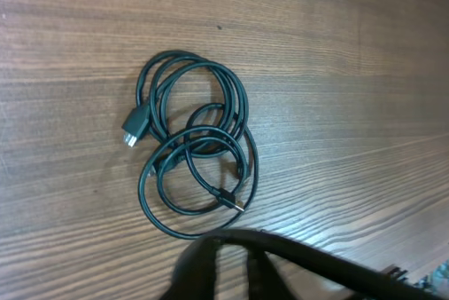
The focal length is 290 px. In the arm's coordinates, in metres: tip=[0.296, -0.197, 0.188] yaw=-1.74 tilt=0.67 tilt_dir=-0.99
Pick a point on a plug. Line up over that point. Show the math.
Plug: at (137, 122)
Going straight down, the gripper lands at: (125, 181)
Offset right in the picture ≈ 0.008 m
Offset up in the picture ≈ 0.054 m
Picture right, in the arm's axes = (cos(yaw), sin(yaw)) = (cos(-1.74), sin(-1.74)) = (-0.168, -0.986)
Picture up, in the arm's axes = (-sin(yaw), cos(yaw)) = (0.986, -0.168)
Move = offset right × picture right + offset up × picture up = 0.008 × (-0.168, -0.986) + 0.054 × (0.986, -0.168) = (0.052, -0.017) m
Goal = tip + move = (0.296, -0.197) + (0.052, -0.017) = (0.348, -0.214) m
Distance to move = √(0.052² + (-0.017)²) = 0.055 m
Lined up to begin with (within 0.02 m)? 0.055 ≥ 0.02, so no
